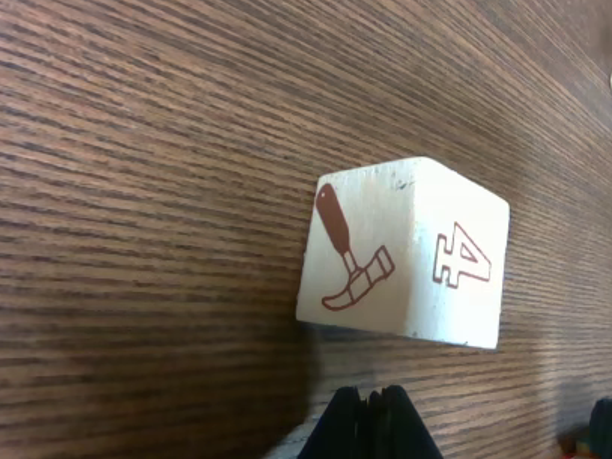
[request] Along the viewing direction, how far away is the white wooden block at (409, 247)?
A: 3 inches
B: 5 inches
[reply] A
